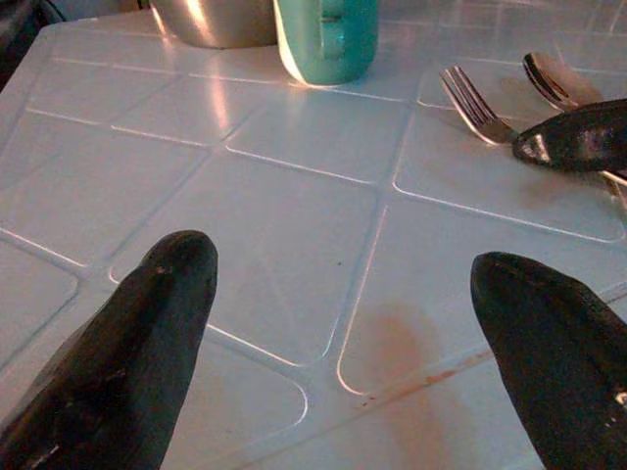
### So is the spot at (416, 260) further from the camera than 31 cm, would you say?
No

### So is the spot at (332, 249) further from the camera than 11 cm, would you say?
Yes

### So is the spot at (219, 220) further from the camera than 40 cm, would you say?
No

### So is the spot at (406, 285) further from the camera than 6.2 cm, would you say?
Yes

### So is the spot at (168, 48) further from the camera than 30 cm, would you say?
Yes

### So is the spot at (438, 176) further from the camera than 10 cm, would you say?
Yes

